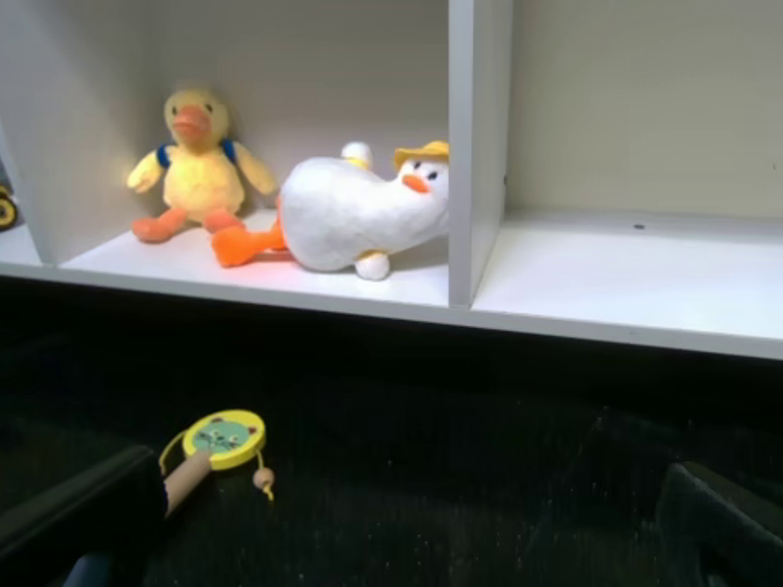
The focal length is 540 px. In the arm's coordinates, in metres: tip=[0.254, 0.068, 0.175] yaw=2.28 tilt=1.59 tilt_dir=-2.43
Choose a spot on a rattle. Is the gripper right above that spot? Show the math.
Rattle: at (219, 444)
Where the gripper would land: below the picture
Gap right in the picture ≈ -0.135 m
Gap up in the picture ≈ 0.175 m
Picture right, in the arm's axes = (cos(yaw), sin(yaw)) = (cos(2.28), sin(2.28)) = (-0.651, 0.759)
Picture up, in the arm's axes = (-sin(yaw), cos(yaw)) = (-0.759, -0.651)
Move = gap right × picture right + gap up × picture up = -0.135 × (-0.651, 0.759) + 0.175 × (-0.759, -0.651) = (-0.045, -0.216) m
Goal = tip + move = (0.254, 0.068) + (-0.045, -0.216) = (0.209, -0.148) m
Length of the move = √((-0.045)² + (-0.216)²) = 0.221 m
Lined up (within 0.02 m)? 0.221 ≥ 0.02, so no
